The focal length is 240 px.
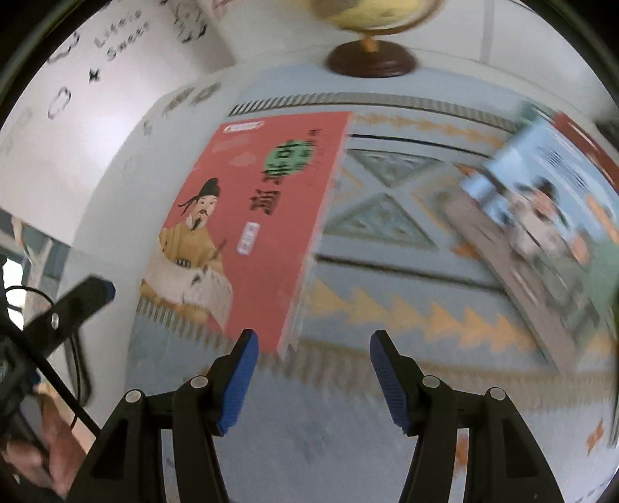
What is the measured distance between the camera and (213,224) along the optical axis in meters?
0.20

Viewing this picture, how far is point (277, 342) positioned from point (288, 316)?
1.9cm

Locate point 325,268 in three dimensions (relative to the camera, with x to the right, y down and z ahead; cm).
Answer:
(0.9, -0.4, 16.5)

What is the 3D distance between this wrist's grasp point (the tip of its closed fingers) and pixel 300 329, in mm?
29

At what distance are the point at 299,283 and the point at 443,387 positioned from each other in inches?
4.62

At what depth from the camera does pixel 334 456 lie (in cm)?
12.5

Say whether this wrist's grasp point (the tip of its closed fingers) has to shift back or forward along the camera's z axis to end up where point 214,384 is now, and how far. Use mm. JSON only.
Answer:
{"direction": "back", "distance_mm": 55}

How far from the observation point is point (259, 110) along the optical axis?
247 millimetres

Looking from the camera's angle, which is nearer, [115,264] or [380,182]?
[380,182]

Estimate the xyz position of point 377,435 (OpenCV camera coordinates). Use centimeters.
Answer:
(4.2, 10.3, 12.4)

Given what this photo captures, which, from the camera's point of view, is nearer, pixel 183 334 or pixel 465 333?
pixel 465 333

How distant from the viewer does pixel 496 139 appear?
15.9 centimetres

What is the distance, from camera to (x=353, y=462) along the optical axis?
120 mm

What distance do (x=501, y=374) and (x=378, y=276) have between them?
0.12m

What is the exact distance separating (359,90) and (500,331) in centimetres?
28.4

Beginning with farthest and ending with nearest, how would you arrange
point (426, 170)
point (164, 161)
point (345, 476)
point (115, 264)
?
point (164, 161)
point (115, 264)
point (426, 170)
point (345, 476)

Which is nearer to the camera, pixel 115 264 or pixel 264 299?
pixel 264 299

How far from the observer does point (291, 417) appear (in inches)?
5.50

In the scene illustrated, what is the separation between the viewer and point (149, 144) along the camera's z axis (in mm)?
321

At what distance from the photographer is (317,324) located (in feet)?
0.51

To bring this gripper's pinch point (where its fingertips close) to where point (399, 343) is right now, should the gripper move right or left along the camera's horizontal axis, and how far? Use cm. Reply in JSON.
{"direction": "right", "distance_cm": 5.4}

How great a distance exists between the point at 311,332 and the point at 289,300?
0.090 feet

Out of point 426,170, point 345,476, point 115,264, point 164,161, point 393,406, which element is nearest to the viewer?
point 393,406

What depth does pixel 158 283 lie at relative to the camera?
0.662 ft

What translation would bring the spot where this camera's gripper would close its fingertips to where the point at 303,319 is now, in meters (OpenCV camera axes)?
(-0.007, -0.006, 0.029)

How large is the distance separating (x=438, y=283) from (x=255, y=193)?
0.16m

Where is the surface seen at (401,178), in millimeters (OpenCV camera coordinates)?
(71, -76, 171)
